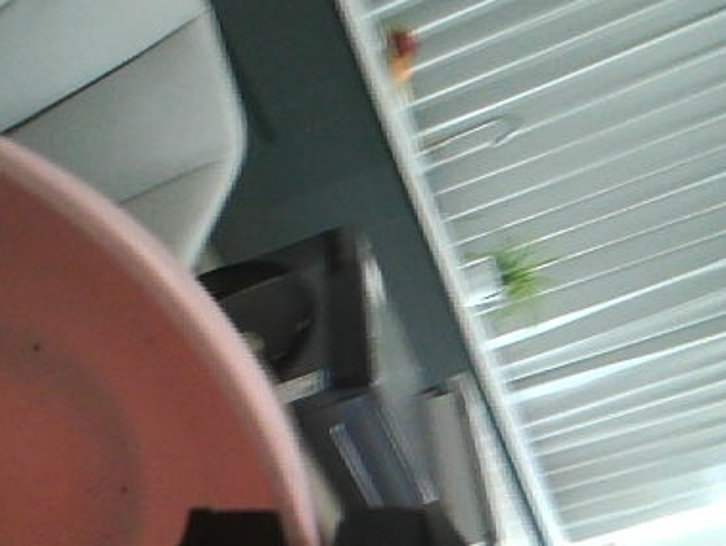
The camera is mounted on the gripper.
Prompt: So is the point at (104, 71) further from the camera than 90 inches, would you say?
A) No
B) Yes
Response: A

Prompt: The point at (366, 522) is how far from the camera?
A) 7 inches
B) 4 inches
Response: B

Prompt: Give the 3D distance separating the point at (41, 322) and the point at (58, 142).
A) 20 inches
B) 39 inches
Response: B

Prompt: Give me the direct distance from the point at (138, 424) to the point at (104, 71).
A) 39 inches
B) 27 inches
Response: A

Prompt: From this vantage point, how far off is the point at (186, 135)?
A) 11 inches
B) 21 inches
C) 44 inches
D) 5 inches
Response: C

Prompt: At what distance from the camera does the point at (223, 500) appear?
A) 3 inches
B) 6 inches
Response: B

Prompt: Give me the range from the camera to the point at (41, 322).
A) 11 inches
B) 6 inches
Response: B

